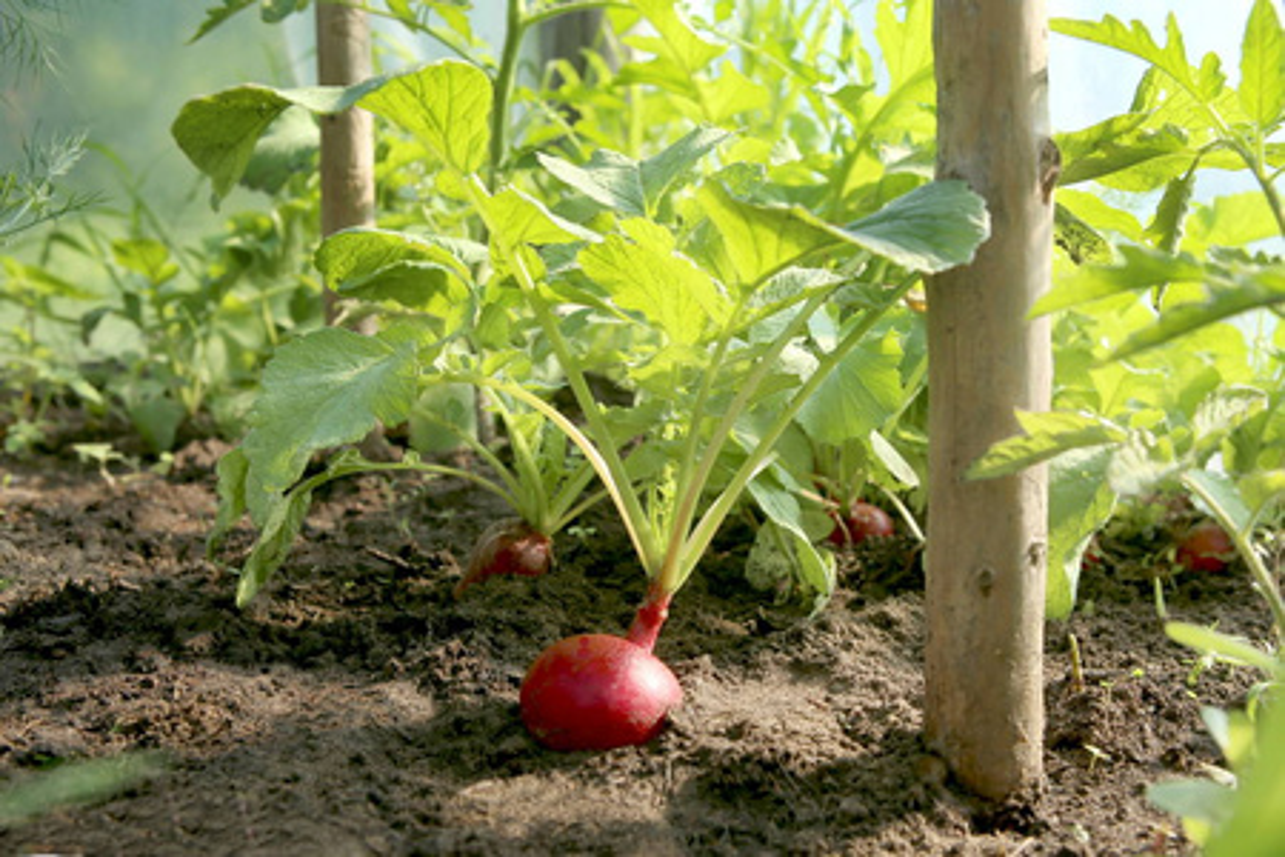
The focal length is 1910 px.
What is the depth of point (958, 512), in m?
0.436
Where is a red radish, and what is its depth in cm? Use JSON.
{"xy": [601, 687], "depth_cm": 46.3}
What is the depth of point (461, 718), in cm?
47.8
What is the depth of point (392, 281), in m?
0.530
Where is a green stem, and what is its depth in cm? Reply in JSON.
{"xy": [715, 449], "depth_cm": 48.3}
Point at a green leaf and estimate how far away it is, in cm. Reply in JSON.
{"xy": [635, 175], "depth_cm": 50.6}
